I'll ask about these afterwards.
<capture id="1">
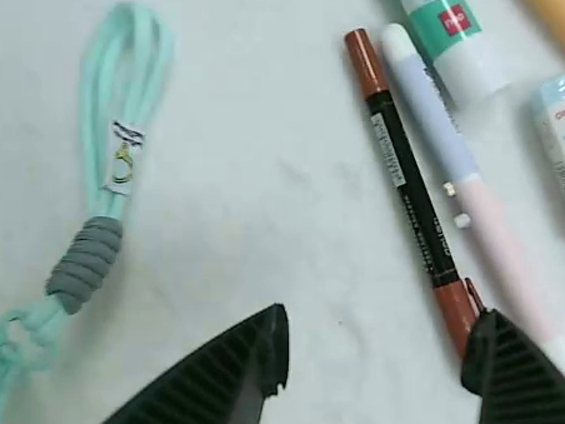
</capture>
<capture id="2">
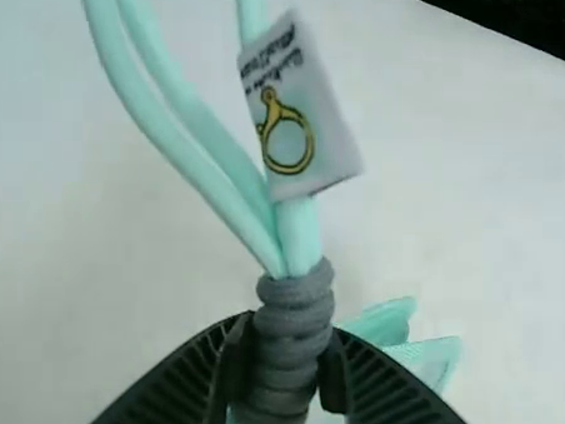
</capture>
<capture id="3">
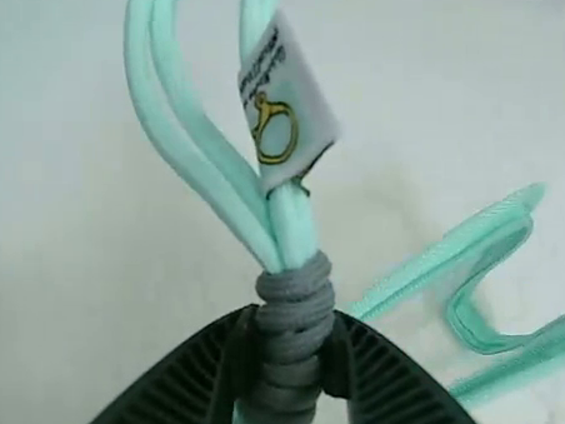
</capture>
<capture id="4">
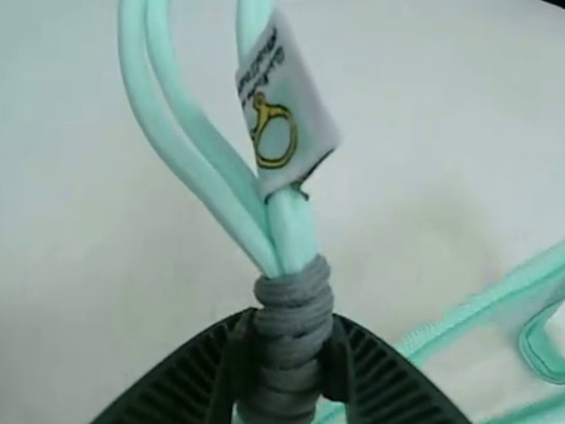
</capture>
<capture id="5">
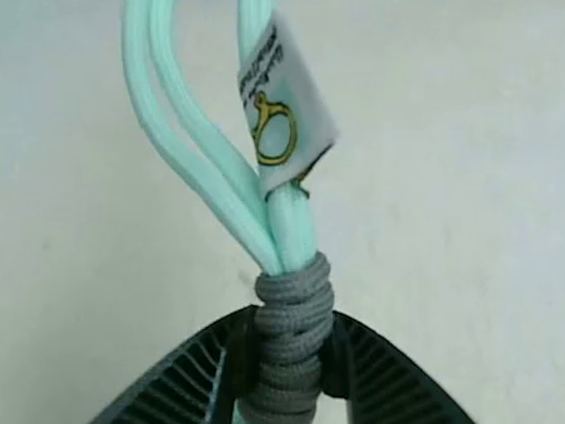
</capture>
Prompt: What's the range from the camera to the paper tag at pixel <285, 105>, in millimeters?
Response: 118 millimetres

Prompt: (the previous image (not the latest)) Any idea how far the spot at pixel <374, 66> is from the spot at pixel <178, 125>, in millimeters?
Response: 265 millimetres

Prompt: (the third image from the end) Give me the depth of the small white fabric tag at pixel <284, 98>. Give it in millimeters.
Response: 116 millimetres

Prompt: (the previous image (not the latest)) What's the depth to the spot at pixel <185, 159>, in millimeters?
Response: 126 millimetres

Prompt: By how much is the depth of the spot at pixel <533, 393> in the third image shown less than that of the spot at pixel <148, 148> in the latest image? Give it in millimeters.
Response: 61 millimetres

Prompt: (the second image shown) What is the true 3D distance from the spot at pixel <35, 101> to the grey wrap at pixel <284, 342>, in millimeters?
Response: 320 millimetres

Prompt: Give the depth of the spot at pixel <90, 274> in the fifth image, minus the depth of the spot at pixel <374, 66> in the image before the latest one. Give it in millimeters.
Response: -67 millimetres

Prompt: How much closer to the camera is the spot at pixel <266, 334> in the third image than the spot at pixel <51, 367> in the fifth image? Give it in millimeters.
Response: 160 millimetres

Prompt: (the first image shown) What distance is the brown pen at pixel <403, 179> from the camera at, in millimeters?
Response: 208 millimetres

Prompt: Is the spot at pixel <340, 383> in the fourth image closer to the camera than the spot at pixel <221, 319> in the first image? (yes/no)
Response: Yes

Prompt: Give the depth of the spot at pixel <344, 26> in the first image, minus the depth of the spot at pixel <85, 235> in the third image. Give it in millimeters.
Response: -94 millimetres

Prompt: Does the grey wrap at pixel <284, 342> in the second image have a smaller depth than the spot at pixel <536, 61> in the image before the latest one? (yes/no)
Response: Yes

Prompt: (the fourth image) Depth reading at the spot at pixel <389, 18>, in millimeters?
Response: 387 millimetres

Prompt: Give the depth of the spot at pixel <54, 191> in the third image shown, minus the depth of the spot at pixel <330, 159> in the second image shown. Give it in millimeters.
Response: 222 millimetres

